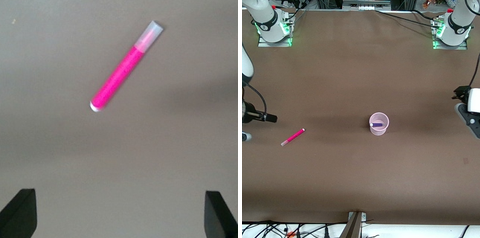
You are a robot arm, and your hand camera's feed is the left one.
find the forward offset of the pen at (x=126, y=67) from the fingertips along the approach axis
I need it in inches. around 7.7 inches
